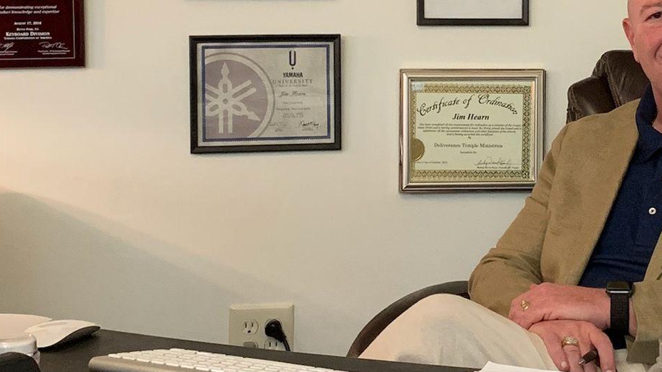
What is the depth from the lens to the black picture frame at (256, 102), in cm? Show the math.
Edge pixels: (189, 94), (341, 94)
True span across the view ~ 36.0 cm
Span in the image = 341 - 189 = 152 px
Focal length ~ 1230 px
Distance = focal length * true span / span in the image = 1230 * 36.0 / 152 = 291.3 cm
